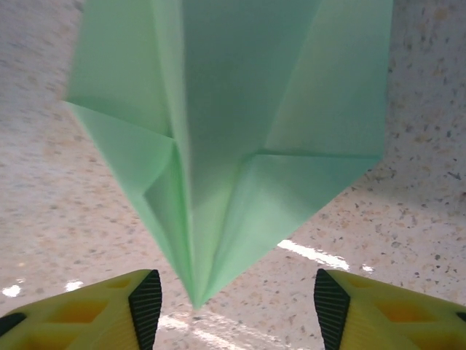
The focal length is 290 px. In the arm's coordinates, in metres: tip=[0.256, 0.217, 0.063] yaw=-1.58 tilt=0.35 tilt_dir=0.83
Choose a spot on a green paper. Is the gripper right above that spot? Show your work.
Green paper: pixel (231, 114)
Going straight down, the gripper lands at: (264, 226)
Error right in the image ≈ -0.016 m
Error up in the image ≈ 0.053 m
Image right, in the arm's axes = (cos(yaw), sin(yaw)) = (cos(-1.58), sin(-1.58)) = (-0.009, -1.000)
Image up, in the arm's axes = (-sin(yaw), cos(yaw)) = (1.000, -0.009)
Move = error right × image right + error up × image up = -0.016 × (-0.009, -1.000) + 0.053 × (1.000, -0.009) = (0.053, 0.016) m
Target = tip + move = (0.256, 0.217) + (0.053, 0.016) = (0.309, 0.233) m
Length of the move = √(0.053² + 0.016²) = 0.055 m
Lined up (within 0.02 m)? 0.055 ≥ 0.02, so no
